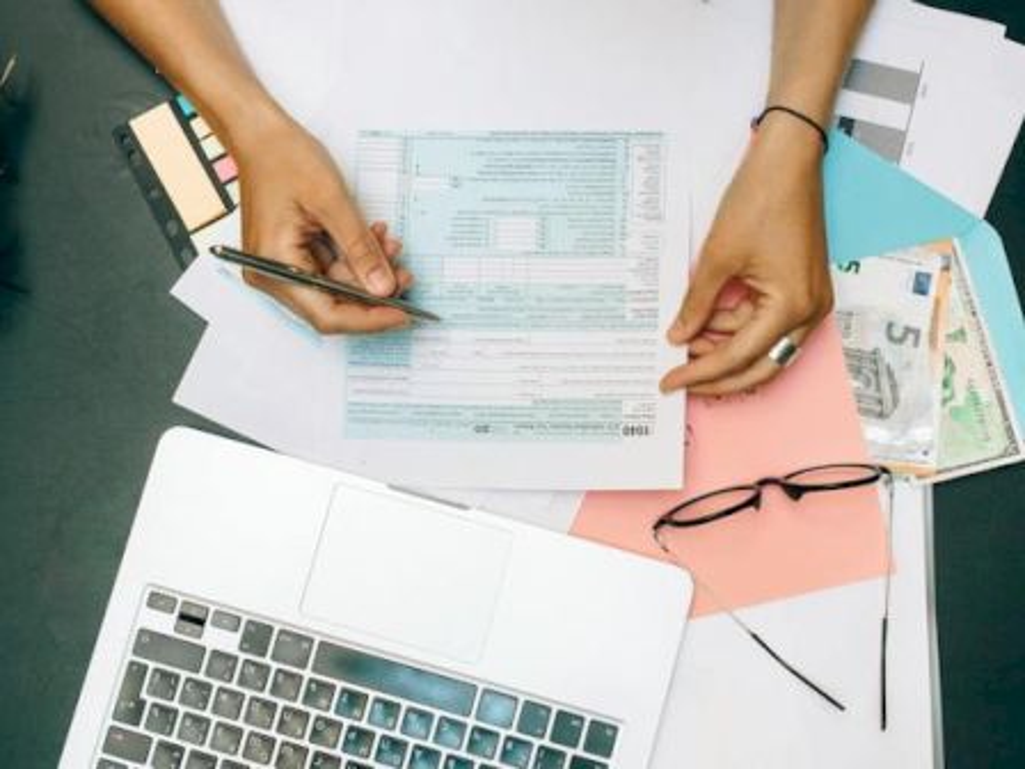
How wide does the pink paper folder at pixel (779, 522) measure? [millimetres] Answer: 146 millimetres
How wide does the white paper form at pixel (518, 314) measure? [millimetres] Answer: 221 millimetres
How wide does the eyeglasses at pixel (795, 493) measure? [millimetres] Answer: 129 millimetres
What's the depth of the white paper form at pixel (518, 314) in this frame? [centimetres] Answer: 96.9 centimetres
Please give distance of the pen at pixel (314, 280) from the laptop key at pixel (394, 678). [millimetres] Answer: 233 millimetres
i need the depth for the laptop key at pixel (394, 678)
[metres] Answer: 0.940 metres
